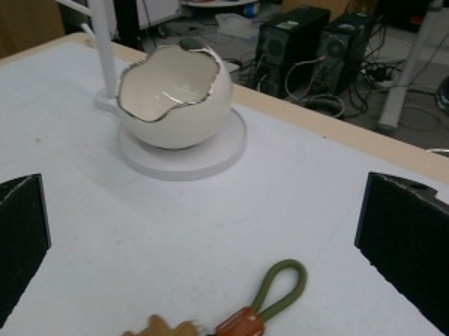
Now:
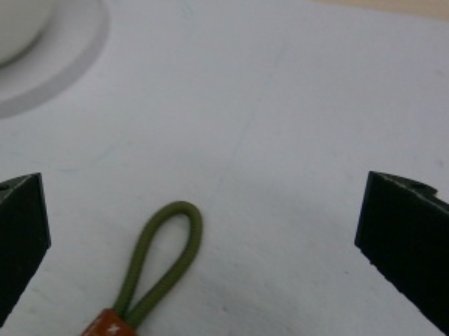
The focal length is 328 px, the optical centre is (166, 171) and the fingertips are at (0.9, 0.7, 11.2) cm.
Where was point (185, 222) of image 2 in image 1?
[295, 273]
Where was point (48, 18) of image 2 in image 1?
[213, 132]
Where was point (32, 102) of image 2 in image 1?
[193, 177]
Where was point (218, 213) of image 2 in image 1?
[317, 272]
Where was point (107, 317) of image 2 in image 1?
[247, 311]
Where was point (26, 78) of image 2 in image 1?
[193, 162]
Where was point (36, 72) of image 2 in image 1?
[200, 160]
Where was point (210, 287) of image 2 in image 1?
[309, 315]
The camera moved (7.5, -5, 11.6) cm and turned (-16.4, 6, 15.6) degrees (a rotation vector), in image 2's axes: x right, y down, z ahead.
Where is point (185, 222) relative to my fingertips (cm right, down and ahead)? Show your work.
In image 1: (295, 273)
Lens distortion: small
With the camera's turn undone = (295, 273) rotated by (16.4, -6, -15.6) degrees = (262, 144)
Parallax in y = 144 - 222 = -78 px
Pixels from centre = 144 - 171 = -27 px
Depth = (focal length · move down - pixels from centre · move ahead) / parallax = (328 · (-5) - (-27) · 11.6) / (-78) = (-1640 - (-313.2)) / (-78) = -1326.8 / (-78) = 17.0 cm
Right of the camera = (x - centre x) · depth / focal length = (185 - 166) · 17.0 / 328 = 1.0 cm
Down from the camera = (y - centre y) · depth / focal length = (222 - 171) · 17.0 / 328 = 2.6 cm
Offset = (right, down, depth) - fingertips = (1.0, 2.6, 17.0) - (0.9, 0.7, 11.2) = (0.1, 1.9, 5.8) cm
Between the fingers? no
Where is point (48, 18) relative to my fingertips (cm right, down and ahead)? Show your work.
In image 1: (213, 132)
Lens distortion: small
With the camera's turn undone = (213, 132) rotated by (16.4, -6, -15.6) degrees = (154, 25)
Parallax in x = 154 - 48 = 106 px
Pixels from centre = 154 - 166 = -12 px
Depth = (focal length · move right - pixels from centre · move ahead) / parallax = (328 · 7.5 - (-12) · 11.6) / 106 = (2460 - (-139.2)) / 106 = 2599.2 / 106 = 24.5 cm
Right of the camera ≈ -8.9 cm
Down from the camera ≈ -11.6 cm
Offset = (right, down, depth) - fingertips = (-8.9, -11.6, 24.5) - (0.9, 0.7, 11.2) = (-9.8, -12.3, 13.3) cm
Between the fingers? no
